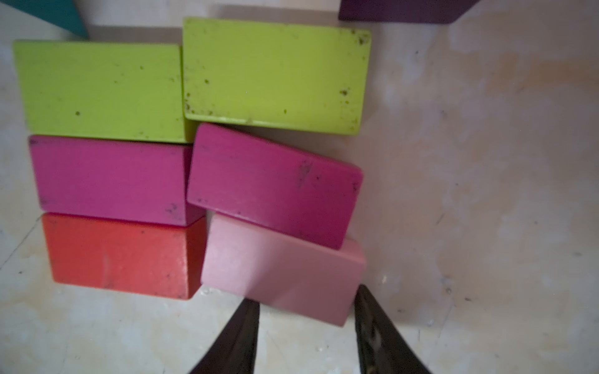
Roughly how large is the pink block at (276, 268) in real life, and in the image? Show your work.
Physical size ≈ 6.0 cm
Endpoints: (205, 255), (358, 285)
Size in the image = √((358 - 205)² + (285 - 255)²) = 156 px
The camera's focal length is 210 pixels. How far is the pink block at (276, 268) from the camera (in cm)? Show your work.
Distance = focal length · physical size / size in the image = 210 · 6.0 / 156 = 8.1 cm
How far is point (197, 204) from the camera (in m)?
0.079
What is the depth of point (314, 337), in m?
0.104
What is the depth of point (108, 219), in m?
0.083
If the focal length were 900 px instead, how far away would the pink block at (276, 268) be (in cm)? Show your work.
Distance = focal length · physical size / size in the image = 900 · 6.0 / 156 = 34.6 cm
